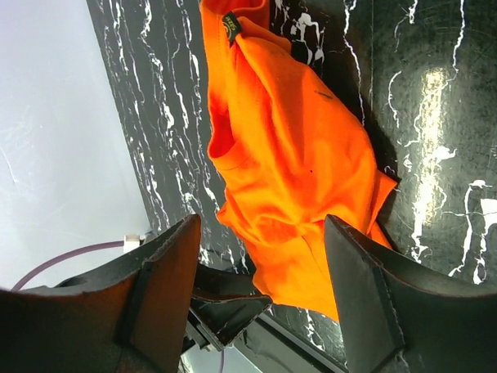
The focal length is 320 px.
does the gripper need to shift right to line up with the orange cloth at [291, 154]
(1) Yes
(2) No
1
does the gripper need to shift right to line up with the small dark label at [231, 24]
(1) No
(2) Yes
1
With 3.8 centimeters more along my pointing direction, would I still be short of the orange cloth at [291, 154]?
(1) Yes
(2) No
1
Camera distance of the small dark label at [231, 24]?
(1) 43.0 centimeters
(2) 22.5 centimeters
2
